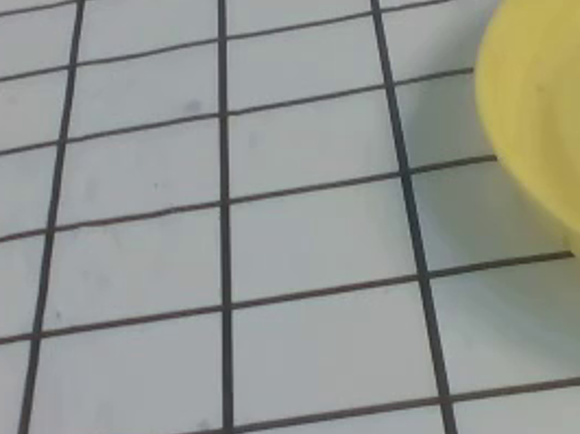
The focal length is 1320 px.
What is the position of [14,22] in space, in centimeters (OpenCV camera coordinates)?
(-9.3, -6.5, 44.6)

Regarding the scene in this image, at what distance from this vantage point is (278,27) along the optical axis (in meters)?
0.414

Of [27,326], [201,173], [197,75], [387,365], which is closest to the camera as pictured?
[387,365]

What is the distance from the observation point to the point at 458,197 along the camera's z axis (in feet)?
1.109

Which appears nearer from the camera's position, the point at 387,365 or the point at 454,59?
the point at 387,365

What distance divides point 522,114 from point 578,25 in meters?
0.044

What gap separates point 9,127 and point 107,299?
0.298 feet

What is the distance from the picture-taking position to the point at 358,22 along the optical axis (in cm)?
40.8

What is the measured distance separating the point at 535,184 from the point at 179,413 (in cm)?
10.2

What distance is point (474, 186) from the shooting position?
340 millimetres

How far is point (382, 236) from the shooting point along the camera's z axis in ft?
1.087

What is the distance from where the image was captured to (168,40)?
420 mm

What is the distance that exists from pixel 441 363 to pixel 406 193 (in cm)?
6.2

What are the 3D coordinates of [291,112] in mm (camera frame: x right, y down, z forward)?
(0, -30, 379)

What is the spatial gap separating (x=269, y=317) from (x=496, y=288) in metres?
0.054

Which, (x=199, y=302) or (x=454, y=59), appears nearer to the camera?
(x=199, y=302)

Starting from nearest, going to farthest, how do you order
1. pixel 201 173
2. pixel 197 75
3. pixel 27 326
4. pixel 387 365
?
1. pixel 387 365
2. pixel 27 326
3. pixel 201 173
4. pixel 197 75

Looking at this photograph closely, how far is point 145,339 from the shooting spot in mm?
318

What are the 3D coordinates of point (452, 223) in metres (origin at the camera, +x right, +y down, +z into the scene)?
(0.040, 0.002, 0.330)

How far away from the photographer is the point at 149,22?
1.411ft

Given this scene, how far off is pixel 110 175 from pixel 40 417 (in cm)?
9.0

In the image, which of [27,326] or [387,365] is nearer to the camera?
[387,365]

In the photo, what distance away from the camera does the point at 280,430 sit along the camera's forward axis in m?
0.288
